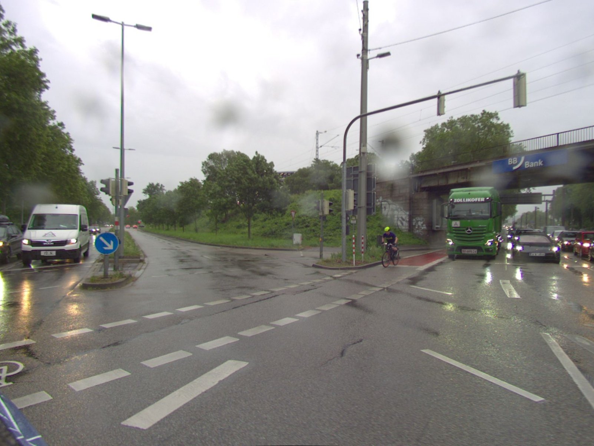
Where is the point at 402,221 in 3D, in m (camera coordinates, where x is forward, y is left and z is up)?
(35.75, -10.16, 0.13)

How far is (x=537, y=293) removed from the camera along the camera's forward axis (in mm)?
9004

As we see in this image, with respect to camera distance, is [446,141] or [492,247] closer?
[492,247]

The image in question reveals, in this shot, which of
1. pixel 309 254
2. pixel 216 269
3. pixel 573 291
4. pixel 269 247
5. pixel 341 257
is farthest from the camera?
pixel 269 247

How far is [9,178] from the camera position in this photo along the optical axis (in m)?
35.9

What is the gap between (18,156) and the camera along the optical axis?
28.8 meters

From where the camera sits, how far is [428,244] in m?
33.3

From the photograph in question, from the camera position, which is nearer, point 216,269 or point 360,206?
point 216,269

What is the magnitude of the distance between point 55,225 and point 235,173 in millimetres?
20724

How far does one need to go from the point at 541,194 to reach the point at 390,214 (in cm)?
4063

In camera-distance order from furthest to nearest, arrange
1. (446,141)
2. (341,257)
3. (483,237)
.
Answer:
(446,141), (483,237), (341,257)

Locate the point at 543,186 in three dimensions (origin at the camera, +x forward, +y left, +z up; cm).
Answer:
(3215, -2144, 310)

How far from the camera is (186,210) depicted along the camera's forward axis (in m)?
62.6

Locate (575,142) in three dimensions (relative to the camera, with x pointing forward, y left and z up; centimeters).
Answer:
(2286, -1720, 483)

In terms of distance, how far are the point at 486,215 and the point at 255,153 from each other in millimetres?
22996

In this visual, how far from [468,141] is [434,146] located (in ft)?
23.3

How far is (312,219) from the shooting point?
39006mm

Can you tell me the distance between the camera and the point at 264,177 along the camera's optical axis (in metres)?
34.9

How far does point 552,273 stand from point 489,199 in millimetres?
6561

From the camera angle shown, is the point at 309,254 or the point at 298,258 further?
the point at 309,254

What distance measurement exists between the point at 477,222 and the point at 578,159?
9706 millimetres

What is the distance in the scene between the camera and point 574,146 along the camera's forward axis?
21.9 m

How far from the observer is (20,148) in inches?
1092
